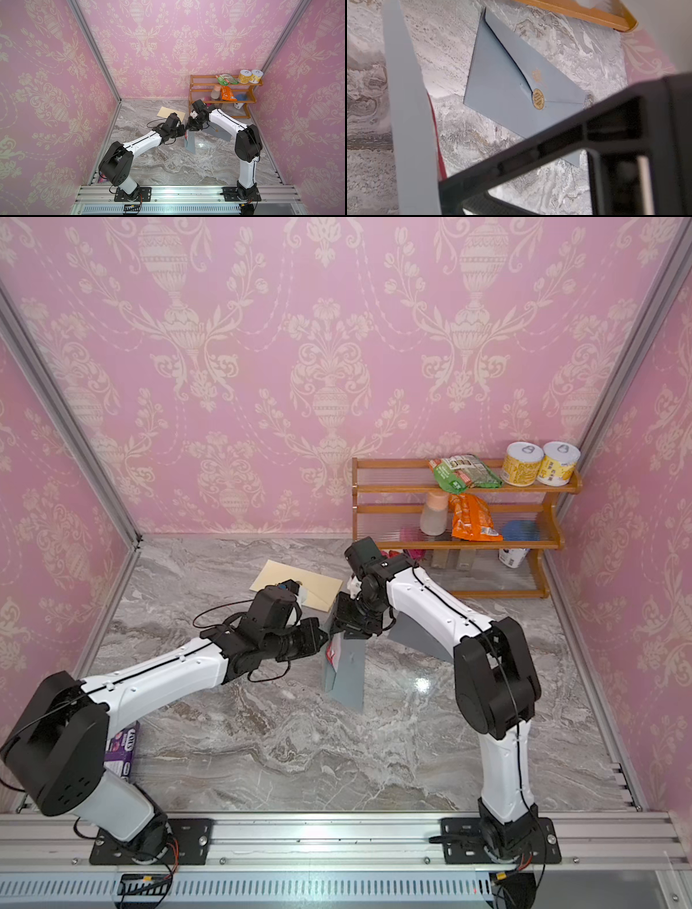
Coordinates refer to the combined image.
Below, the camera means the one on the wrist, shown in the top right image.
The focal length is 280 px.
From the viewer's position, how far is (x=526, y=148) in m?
0.090

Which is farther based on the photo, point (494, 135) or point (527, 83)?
point (527, 83)

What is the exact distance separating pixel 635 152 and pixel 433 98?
19.9cm

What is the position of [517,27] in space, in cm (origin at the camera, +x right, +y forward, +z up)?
(-0.6, 36.4, 9.3)

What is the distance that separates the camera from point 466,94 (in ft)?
0.911

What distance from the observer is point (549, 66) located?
402 mm

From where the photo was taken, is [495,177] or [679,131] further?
[495,177]

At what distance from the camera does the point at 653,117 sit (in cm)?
7.5

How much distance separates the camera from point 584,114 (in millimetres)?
83

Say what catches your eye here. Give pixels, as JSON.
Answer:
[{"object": "thin grey-blue paper envelope", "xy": [411, 143]}]

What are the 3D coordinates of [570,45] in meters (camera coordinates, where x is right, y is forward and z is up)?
(0.069, 0.465, 0.087)

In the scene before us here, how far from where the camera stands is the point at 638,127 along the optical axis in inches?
3.07

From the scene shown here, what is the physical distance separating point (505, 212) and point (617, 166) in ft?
0.214

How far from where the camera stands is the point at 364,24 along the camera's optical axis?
20.0 cm

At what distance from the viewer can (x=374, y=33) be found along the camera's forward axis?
0.206 meters

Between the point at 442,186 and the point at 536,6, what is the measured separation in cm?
31.0

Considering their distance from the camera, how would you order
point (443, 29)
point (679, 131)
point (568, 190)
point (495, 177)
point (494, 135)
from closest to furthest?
point (679, 131) → point (495, 177) → point (443, 29) → point (494, 135) → point (568, 190)
